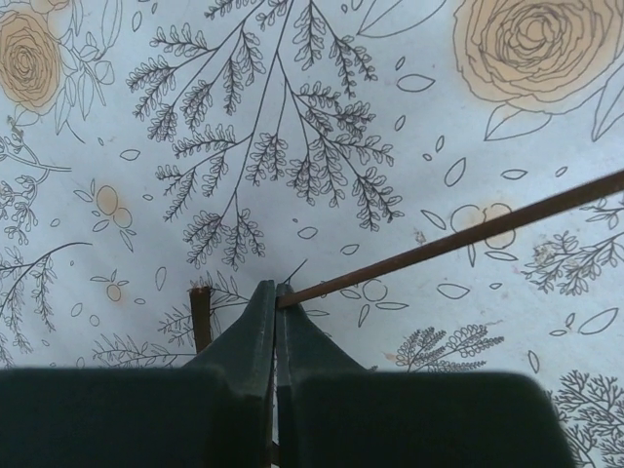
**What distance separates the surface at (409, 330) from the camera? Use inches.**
5.5 inches

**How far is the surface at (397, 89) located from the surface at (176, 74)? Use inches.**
3.0 inches

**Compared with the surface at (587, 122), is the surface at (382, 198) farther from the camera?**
yes

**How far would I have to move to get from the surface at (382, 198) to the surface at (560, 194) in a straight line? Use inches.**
1.8 inches

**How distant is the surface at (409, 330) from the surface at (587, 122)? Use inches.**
3.0 inches

